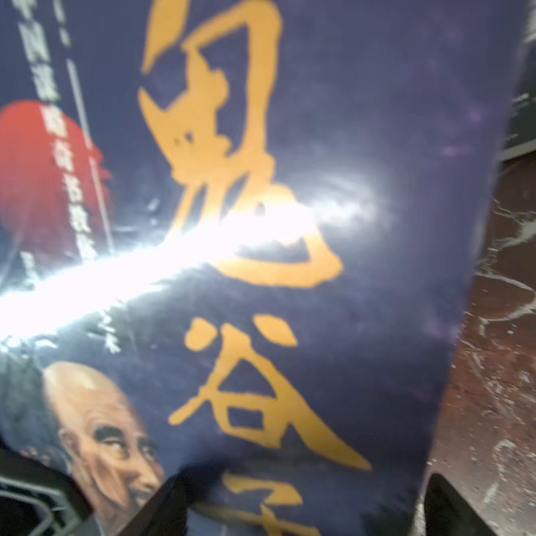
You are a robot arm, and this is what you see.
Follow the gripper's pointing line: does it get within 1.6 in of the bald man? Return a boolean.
false
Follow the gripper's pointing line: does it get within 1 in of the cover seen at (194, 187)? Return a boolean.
false
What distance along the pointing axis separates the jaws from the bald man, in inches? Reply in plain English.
Projected onto the approach axis, the distance from the fingertips to the bald man comes to 0.4 in.
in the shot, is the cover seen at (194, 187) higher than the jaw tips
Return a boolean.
True.
